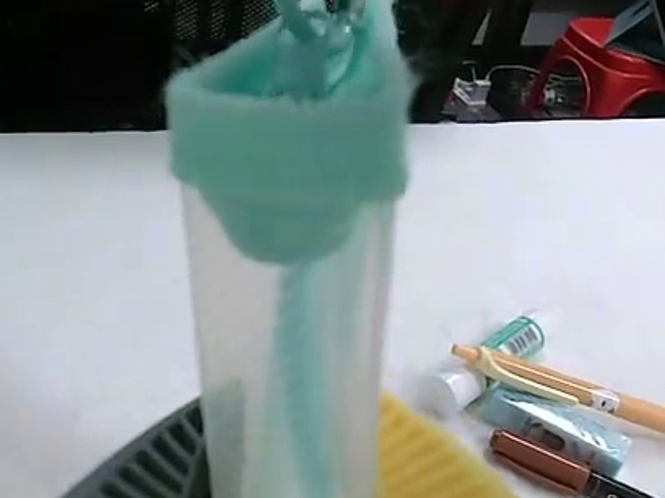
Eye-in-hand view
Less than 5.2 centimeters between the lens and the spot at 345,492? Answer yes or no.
No.
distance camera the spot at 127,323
34.1 centimeters.
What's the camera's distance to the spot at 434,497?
10.5 centimeters.
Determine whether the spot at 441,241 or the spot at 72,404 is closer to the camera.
The spot at 72,404.
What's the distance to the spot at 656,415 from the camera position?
33.2 centimeters.
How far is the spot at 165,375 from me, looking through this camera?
32.0 centimeters.
